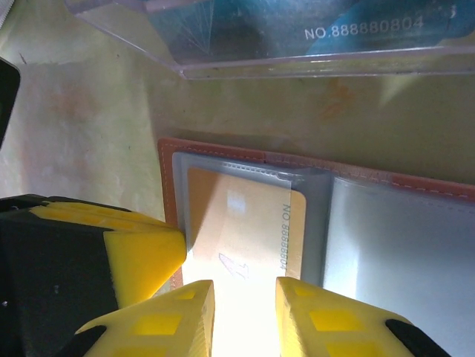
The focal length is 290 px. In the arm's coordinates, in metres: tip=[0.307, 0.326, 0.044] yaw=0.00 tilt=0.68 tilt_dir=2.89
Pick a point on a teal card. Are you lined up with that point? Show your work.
Teal card: pixel (356, 18)
Spot straight below the gripper: (271, 269)
Error right in the image ≈ 0.024 m
Error up in the image ≈ 0.077 m
Image right, in the arm's axes = (cos(yaw), sin(yaw)) = (cos(0.00), sin(0.00)) = (1.000, 0.000)
Image up, in the arm's axes = (-sin(yaw), cos(yaw)) = (0.000, 1.000)
Move = error right × image right + error up × image up = 0.024 × (1.000, 0.000) + 0.077 × (0.000, 1.000) = (0.024, 0.077) m
New position = tip + move = (0.307, 0.326) + (0.024, 0.077) = (0.331, 0.403) m
Distance to move = √(0.024² + 0.077²) = 0.081 m
Lined up (within 0.02 m)? 0.081 ≥ 0.02, so no
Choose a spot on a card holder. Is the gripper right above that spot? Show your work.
Card holder: pixel (401, 245)
Spot straight below the gripper: (271, 269)
Error right in the image ≈ 0.039 m
Error up in the image ≈ 0.020 m
Image right, in the arm's axes = (cos(yaw), sin(yaw)) = (cos(0.00), sin(0.00)) = (1.000, 0.000)
Image up, in the arm's axes = (-sin(yaw), cos(yaw)) = (0.000, 1.000)
Move = error right × image right + error up × image up = 0.039 × (1.000, 0.000) + 0.020 × (0.000, 1.000) = (0.039, 0.020) m
New position = tip + move = (0.307, 0.326) + (0.039, 0.020) = (0.346, 0.346) m
Distance to move = √(0.039² + 0.020²) = 0.044 m
Lined up (within 0.02 m)? 0.044 ≥ 0.02, so no
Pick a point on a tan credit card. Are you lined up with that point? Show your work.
Tan credit card: pixel (245, 223)
Spot straight below the gripper: (271, 269)
Error right in the image ≈ -0.011 m
Error up in the image ≈ 0.015 m
Image right, in the arm's axes = (cos(yaw), sin(yaw)) = (cos(0.00), sin(0.00)) = (1.000, 0.000)
Image up, in the arm's axes = (-sin(yaw), cos(yaw)) = (0.000, 1.000)
Move = error right × image right + error up × image up = -0.011 × (1.000, 0.000) + 0.015 × (0.000, 1.000) = (-0.011, 0.015) m
New position = tip + move = (0.307, 0.326) + (-0.011, 0.015) = (0.296, 0.341) m
Distance to move = √((-0.011)² + 0.015²) = 0.019 m
Lined up (within 0.02 m)? 0.019 < 0.02, so yes
